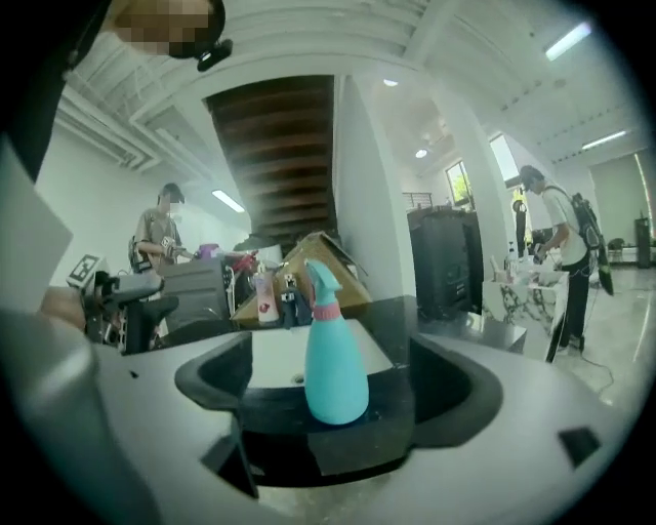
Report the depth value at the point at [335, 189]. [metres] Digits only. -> 2.4
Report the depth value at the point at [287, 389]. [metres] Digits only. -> 0.2
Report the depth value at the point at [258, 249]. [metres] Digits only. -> 1.4
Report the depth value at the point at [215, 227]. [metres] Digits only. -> 2.8
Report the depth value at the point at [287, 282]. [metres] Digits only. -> 0.6
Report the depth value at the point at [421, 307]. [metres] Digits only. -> 0.5
